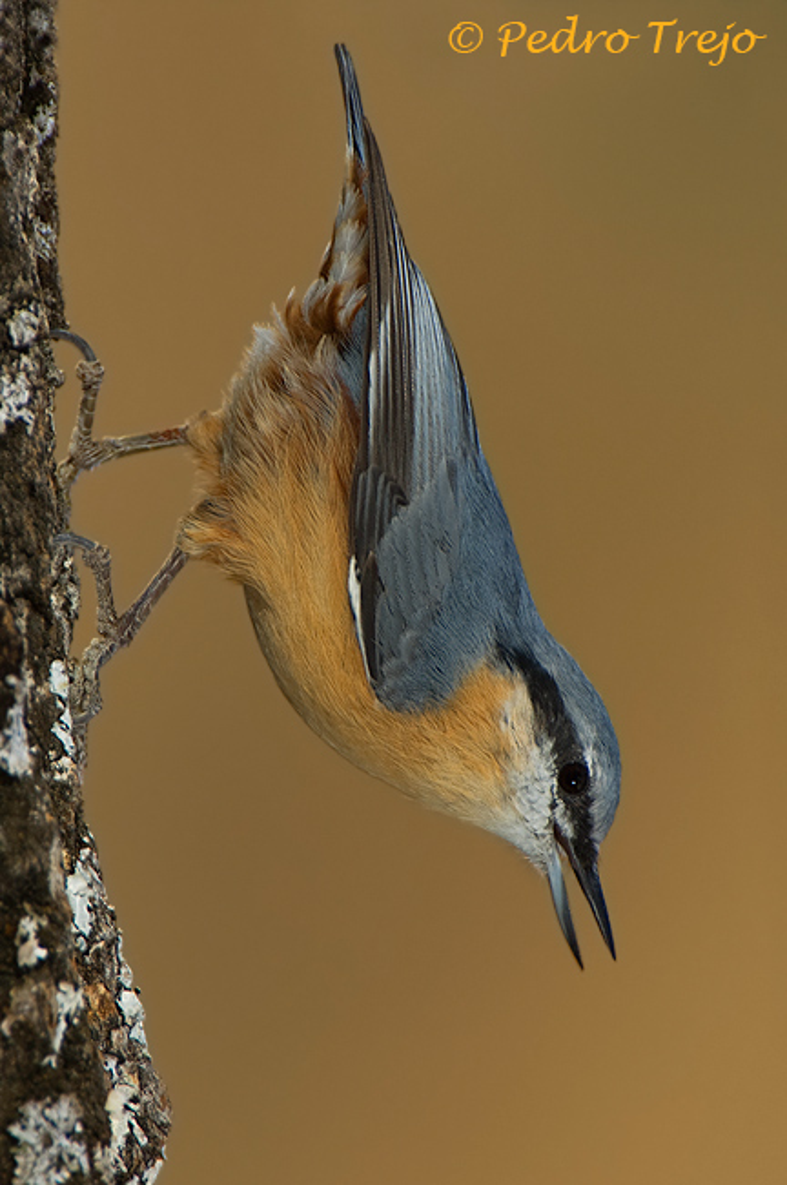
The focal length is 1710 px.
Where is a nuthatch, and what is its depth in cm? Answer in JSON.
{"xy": [388, 549], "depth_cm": 24.6}
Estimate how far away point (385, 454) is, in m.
0.25
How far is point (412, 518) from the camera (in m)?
0.25
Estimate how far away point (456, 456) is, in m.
0.26
